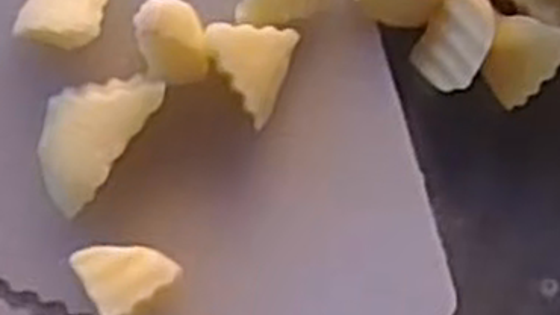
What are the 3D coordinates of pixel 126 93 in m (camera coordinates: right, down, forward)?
(-0.050, -0.021, 0.363)

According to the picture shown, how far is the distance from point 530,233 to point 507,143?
34 mm

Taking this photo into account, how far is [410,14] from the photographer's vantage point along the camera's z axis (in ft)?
1.28

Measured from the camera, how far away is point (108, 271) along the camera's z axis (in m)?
0.36

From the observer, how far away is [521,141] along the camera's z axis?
411 millimetres

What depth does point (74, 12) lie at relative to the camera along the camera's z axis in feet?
1.19

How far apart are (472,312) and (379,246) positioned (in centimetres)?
4.4

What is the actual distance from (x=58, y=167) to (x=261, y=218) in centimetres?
7.1

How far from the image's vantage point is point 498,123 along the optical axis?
1.335 feet

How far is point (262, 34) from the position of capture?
0.37m

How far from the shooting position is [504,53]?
391mm

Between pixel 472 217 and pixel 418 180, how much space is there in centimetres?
2.7

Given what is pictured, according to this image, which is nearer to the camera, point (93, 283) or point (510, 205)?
point (93, 283)

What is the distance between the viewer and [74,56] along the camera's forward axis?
381 millimetres

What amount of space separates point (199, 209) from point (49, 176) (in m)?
0.05

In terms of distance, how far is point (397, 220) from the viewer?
39.3 cm

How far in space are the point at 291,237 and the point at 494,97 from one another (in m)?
0.09

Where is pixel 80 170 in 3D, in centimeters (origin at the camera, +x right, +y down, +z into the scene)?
(-6.5, 0.4, 36.5)

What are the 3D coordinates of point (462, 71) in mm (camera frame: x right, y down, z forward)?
(63, -29, 388)
